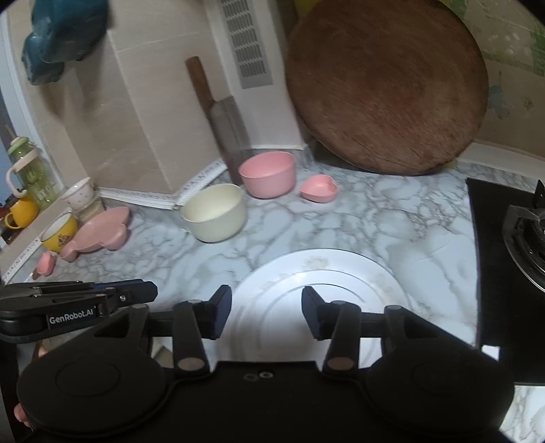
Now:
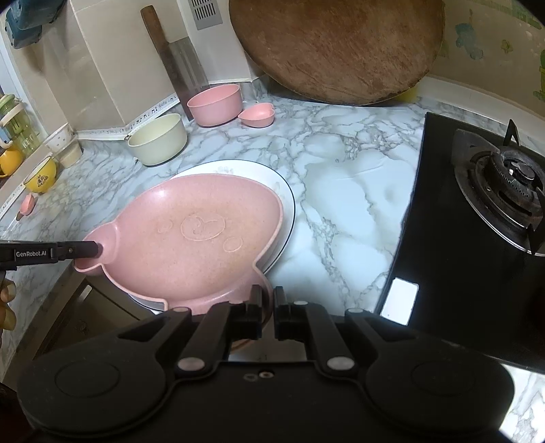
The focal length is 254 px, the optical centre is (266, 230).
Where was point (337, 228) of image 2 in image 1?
[431, 310]
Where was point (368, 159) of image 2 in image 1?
[436, 237]
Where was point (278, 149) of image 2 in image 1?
[352, 229]
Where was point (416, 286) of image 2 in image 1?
[498, 348]
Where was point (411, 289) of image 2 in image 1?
[494, 351]
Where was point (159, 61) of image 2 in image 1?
[205, 122]
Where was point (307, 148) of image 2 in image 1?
[380, 227]
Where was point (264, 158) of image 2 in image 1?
[342, 240]
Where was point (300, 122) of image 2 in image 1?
[362, 197]
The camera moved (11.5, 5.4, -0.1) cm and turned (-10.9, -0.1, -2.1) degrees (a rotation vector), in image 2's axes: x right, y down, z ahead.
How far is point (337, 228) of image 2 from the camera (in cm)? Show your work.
Same point in image 1: (431, 310)
Lens distortion: too large to triangulate
Depth by eye: about 25.0 cm
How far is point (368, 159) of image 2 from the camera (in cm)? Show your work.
Same point in image 1: (436, 237)
Lens distortion: too large to triangulate
Depth by eye: about 31.2 cm
